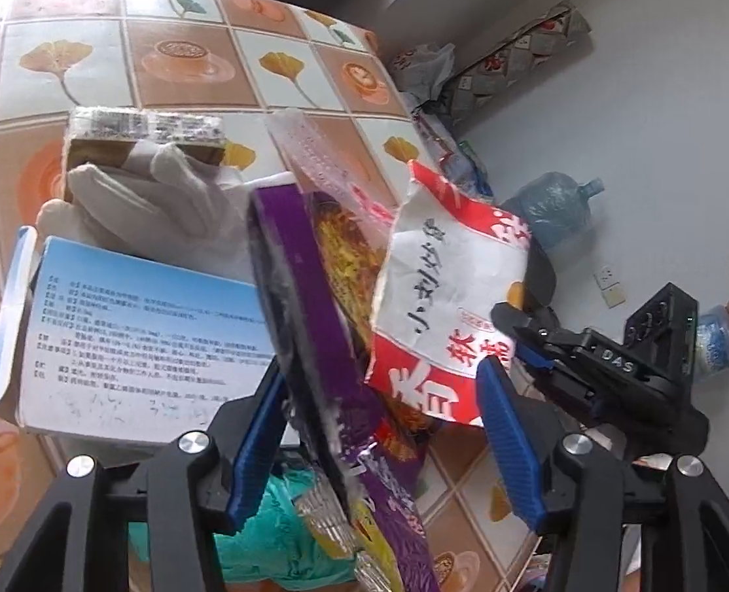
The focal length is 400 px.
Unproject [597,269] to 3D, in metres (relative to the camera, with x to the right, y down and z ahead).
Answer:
(0.980, -0.101, 1.497)

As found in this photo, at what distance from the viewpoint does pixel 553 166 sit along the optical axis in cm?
146.8

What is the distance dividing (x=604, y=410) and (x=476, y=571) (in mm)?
147

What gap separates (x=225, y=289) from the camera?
16.2cm

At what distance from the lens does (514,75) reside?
4.322 ft

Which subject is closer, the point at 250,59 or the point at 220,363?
the point at 220,363

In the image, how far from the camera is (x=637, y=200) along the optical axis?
1298 millimetres

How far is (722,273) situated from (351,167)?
1670mm

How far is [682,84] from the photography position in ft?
3.299

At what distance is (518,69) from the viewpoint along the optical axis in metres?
1.290

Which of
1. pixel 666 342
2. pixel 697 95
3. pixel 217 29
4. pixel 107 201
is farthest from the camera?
pixel 697 95

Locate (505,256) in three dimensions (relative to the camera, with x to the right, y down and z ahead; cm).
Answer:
(10.0, -2.7, 27.4)

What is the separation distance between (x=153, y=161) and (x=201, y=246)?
48 mm

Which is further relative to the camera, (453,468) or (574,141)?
(574,141)

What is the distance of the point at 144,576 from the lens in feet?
0.394

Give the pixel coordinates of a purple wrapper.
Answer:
(314, 325)

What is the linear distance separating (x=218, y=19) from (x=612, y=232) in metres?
1.613

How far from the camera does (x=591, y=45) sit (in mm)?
1172
